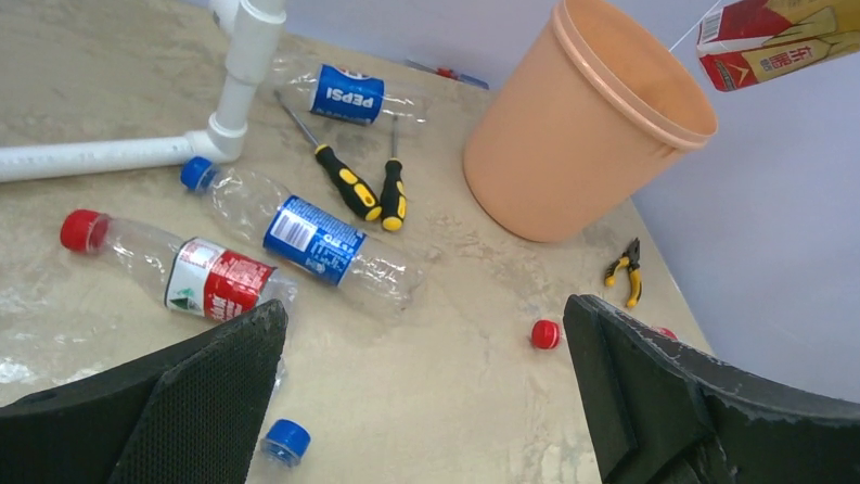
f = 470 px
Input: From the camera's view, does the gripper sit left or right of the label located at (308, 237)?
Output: Right
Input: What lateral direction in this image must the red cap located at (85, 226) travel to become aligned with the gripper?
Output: Right
